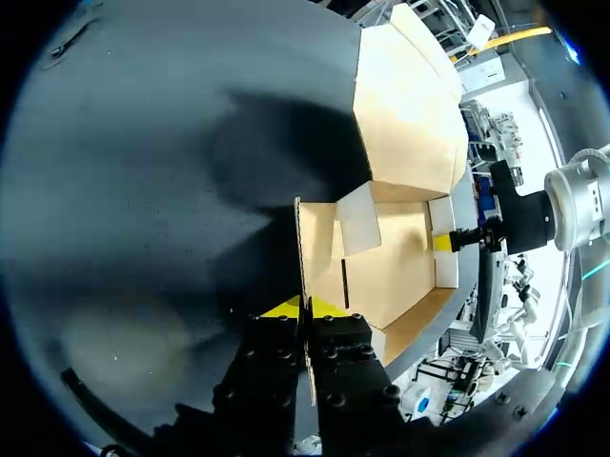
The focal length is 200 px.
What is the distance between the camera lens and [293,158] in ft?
0.485

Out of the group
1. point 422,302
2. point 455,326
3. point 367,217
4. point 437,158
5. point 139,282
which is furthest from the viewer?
point 455,326

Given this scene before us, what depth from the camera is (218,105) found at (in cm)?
11.9

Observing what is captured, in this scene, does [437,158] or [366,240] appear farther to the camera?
[437,158]

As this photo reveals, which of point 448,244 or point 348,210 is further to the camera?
point 448,244

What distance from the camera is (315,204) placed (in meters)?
0.150

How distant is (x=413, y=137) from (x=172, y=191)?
7.02 inches

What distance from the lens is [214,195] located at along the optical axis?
11.5 cm

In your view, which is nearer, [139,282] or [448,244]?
[139,282]

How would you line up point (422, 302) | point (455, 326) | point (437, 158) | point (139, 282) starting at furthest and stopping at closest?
point (455, 326) > point (422, 302) > point (437, 158) > point (139, 282)

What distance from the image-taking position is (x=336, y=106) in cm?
18.3

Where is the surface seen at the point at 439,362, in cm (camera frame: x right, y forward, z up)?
(163.4, 161.3, -170.6)

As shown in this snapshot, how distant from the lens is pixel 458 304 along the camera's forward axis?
1.088 ft

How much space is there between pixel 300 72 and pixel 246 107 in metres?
0.083

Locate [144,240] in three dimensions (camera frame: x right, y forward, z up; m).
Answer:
(-0.094, 0.089, -0.010)

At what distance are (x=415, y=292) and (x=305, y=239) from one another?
0.172 m

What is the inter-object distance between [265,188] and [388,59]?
0.419 feet

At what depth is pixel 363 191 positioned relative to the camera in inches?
5.20

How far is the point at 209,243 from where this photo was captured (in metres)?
0.111

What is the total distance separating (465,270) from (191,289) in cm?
53.0

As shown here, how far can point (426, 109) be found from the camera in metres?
0.137

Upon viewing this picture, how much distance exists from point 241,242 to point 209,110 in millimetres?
97

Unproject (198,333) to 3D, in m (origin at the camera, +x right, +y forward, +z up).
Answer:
(-0.067, 0.098, -0.069)
